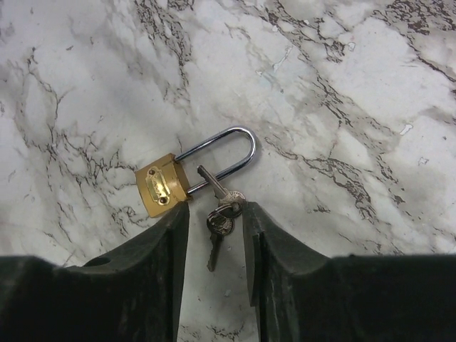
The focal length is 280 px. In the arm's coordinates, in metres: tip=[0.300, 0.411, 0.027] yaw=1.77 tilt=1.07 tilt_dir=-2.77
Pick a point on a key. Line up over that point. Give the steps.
Key: pixel (233, 197)
Spot straight below the gripper: (220, 207)
Gap right in the picture ≈ 0.007 m
Gap up in the picture ≈ 0.005 m
Picture right, in the arm's axes = (cos(yaw), sin(yaw)) = (cos(1.77), sin(1.77)) = (-0.198, 0.980)
Picture up, in the arm's axes = (-sin(yaw), cos(yaw)) = (-0.980, -0.198)
Move = gap right · picture right + gap up · picture up = 0.007 · (-0.198, 0.980) + 0.005 · (-0.980, -0.198) = (-0.006, 0.006) m
New position = tip + move = (0.300, 0.411) + (-0.006, 0.006) = (0.294, 0.417) m
Length of the move = √((-0.006)² + 0.006²) = 0.008 m
Lined up before moving (within 0.02 m)? 0.008 < 0.02, so yes
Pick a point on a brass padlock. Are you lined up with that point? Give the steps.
Brass padlock: pixel (162, 182)
Spot straight below the gripper: (220, 207)
Gap right in the picture ≈ -0.031 m
Gap up in the picture ≈ 0.013 m
Picture right, in the arm's axes = (cos(yaw), sin(yaw)) = (cos(1.77), sin(1.77)) = (-0.198, 0.980)
Picture up, in the arm's axes = (-sin(yaw), cos(yaw)) = (-0.980, -0.198)
Move = gap right · picture right + gap up · picture up = -0.031 · (-0.198, 0.980) + 0.013 · (-0.980, -0.198) = (-0.007, -0.033) m
New position = tip + move = (0.300, 0.411) + (-0.007, -0.033) = (0.293, 0.378) m
Length of the move = √((-0.007)² + (-0.033)²) = 0.034 m
Lined up (within 0.02 m)? 0.034 ≥ 0.02, so no
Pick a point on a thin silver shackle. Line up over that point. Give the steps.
Thin silver shackle: pixel (243, 130)
Spot straight below the gripper: (220, 207)
Gap right in the picture ≈ 0.014 m
Gap up in the picture ≈ 0.042 m
Picture right, in the arm's axes = (cos(yaw), sin(yaw)) = (cos(1.77), sin(1.77)) = (-0.198, 0.980)
Picture up, in the arm's axes = (-sin(yaw), cos(yaw)) = (-0.980, -0.198)
Move = gap right · picture right + gap up · picture up = 0.014 · (-0.198, 0.980) + 0.042 · (-0.980, -0.198) = (-0.044, 0.005) m
New position = tip + move = (0.300, 0.411) + (-0.044, 0.005) = (0.256, 0.416) m
Length of the move = √((-0.044)² + 0.005²) = 0.044 m
Lined up before moving (within 0.02 m)? 0.044 ≥ 0.02, so no
